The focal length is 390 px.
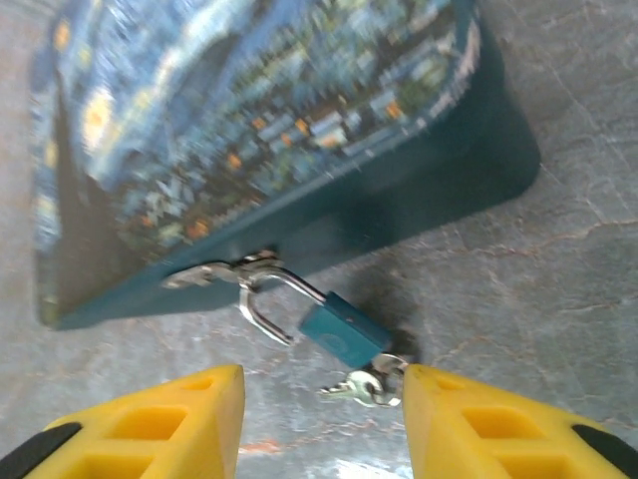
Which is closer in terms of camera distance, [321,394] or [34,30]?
[321,394]

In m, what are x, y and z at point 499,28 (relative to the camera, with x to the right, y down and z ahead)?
(0.058, -0.068, 0.126)

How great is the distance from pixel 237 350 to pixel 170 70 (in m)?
0.130

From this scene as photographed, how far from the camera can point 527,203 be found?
11.7 cm

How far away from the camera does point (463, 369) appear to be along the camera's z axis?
12.4 centimetres

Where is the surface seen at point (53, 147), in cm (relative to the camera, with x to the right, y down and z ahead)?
(-10.6, -3.5, 15.1)

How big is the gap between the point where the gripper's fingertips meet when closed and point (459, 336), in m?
0.054

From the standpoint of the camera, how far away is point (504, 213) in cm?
12.1

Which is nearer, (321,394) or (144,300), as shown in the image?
(144,300)

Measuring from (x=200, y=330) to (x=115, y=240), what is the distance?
10.4 centimetres

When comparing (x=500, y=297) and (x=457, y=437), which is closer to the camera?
(x=457, y=437)

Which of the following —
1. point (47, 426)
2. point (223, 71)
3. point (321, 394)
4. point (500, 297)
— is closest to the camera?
point (223, 71)

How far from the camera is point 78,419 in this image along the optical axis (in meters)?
0.067

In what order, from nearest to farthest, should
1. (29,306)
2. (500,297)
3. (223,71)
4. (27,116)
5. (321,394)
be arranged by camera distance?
(223,71), (500,297), (321,394), (29,306), (27,116)

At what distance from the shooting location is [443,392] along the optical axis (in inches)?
2.97

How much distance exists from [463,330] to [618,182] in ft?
0.198

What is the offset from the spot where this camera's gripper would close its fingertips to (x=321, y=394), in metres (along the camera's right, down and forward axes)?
(-0.001, 0.028, 0.062)

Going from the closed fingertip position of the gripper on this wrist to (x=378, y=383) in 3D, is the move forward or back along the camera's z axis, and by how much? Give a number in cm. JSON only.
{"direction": "forward", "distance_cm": 4.7}

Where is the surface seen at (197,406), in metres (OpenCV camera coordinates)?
(-0.023, 0.031, 0.071)

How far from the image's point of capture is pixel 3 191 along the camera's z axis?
44.4cm

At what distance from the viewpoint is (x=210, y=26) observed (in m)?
0.093

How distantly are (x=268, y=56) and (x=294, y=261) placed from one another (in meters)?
0.071

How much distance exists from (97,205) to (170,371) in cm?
12.9

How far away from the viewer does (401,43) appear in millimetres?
62

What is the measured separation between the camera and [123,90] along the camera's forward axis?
4.67 inches

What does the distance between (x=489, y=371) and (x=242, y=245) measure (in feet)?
0.278

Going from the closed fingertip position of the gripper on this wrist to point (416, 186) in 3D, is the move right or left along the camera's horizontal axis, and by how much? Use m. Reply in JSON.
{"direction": "right", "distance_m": 0.021}
